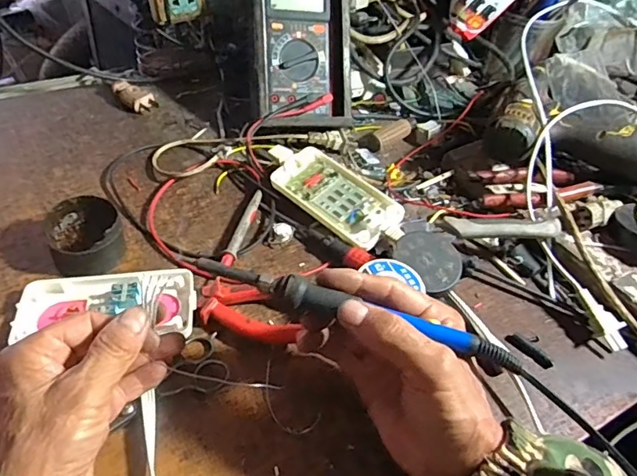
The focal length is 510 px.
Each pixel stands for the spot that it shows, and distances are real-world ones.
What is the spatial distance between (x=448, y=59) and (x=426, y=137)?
0.181 meters

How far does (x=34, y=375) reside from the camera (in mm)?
261

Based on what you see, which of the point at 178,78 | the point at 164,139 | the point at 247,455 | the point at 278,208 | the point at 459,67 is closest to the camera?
the point at 247,455

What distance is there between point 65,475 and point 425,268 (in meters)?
0.290

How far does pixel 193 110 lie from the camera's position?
1.961 ft

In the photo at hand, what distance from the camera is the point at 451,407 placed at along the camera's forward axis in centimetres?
27.5

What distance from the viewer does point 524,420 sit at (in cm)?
37.3

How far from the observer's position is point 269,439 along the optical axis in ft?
1.107

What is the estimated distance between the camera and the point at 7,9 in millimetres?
1677

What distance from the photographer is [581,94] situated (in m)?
0.618

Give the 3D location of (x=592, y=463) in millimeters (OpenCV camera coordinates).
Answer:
(152, 126, 285)

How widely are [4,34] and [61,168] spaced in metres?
1.535

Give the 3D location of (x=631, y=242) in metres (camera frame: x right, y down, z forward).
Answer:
(0.282, 0.004, 0.470)

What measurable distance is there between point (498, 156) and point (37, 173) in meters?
0.461

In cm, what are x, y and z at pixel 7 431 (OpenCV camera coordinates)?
(-15.1, 9.4, 24.0)

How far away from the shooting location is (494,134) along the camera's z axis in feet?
1.689

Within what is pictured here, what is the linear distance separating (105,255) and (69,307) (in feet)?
0.160

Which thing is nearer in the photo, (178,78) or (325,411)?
(325,411)

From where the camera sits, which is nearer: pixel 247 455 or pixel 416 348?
pixel 416 348

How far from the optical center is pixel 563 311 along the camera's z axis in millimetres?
454

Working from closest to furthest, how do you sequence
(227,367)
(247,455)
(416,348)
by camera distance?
(416,348), (247,455), (227,367)

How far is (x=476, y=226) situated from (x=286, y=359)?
0.212 metres

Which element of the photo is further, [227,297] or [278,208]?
[278,208]
